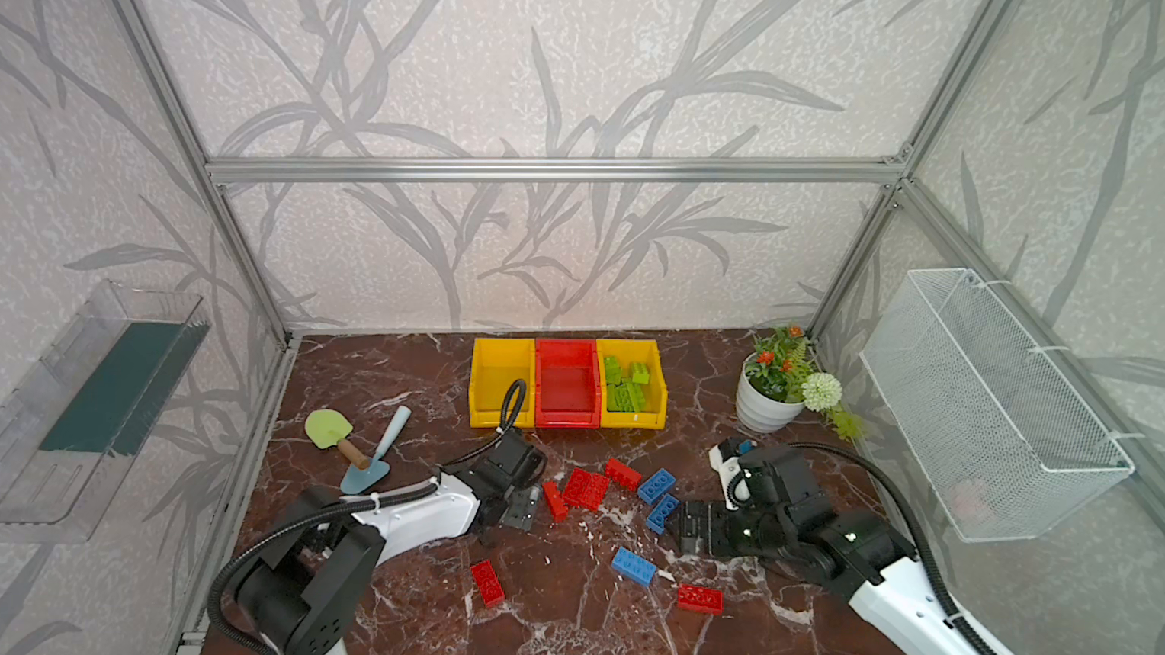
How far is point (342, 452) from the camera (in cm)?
102.2
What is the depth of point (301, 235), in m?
1.082
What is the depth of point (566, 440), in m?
1.057
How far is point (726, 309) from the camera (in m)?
1.237
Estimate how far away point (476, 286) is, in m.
1.184
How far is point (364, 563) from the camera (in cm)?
46.9
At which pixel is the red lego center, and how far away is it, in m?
(585, 489), 0.968 m
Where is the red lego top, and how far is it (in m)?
(618, 471), 0.986 m
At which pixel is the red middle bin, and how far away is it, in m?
(567, 373), 1.194 m
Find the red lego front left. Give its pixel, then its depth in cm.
(485, 575), 87.3 cm
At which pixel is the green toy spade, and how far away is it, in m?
(325, 427), 1.074 m
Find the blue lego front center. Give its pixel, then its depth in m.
(633, 566), 0.886 m
